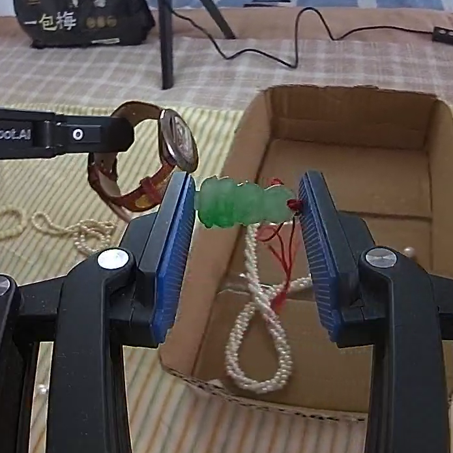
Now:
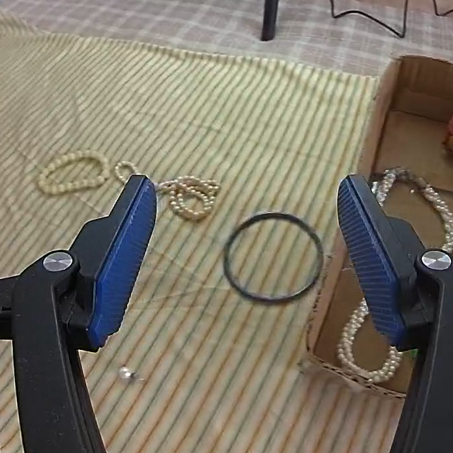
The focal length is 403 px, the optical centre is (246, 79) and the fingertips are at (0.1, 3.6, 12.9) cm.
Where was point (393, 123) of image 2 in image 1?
[274, 151]
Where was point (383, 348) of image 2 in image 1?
[273, 359]
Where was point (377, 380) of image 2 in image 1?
[269, 390]
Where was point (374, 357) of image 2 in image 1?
[265, 368]
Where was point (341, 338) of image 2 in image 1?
[225, 355]
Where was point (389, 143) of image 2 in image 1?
[268, 170]
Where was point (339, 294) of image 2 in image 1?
[216, 315]
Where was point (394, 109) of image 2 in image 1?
[275, 138]
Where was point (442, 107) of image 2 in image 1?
[322, 129]
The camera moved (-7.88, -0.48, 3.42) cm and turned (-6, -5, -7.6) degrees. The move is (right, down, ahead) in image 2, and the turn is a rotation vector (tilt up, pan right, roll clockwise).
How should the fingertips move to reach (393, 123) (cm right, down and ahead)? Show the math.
Match in image 1: (274, 151)
Lens distortion: too large to triangulate
Estimated depth ≈ 34.0 cm
Right of the camera ≈ 13.1 cm
Down from the camera ≈ 3.9 cm
Offset = (right, down, depth) - fingertips = (13.1, 3.9, 34.0) - (0.1, 3.6, 12.9) = (13.0, 0.3, 21.1) cm
If I closed now, would that point be between the fingertips? no
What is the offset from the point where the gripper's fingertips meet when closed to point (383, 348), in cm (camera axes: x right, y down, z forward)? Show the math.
Match in image 1: (273, 359)
Lens distortion: too large to triangulate
Estimated depth ≈ 19.6 cm
Right of the camera ≈ 8.4 cm
Down from the camera ≈ 16.5 cm
Offset = (right, down, depth) - fingertips = (8.4, 16.5, 19.6) - (0.1, 3.6, 12.9) = (8.3, 12.9, 6.7) cm
If I closed now, would that point be between the fingertips? no
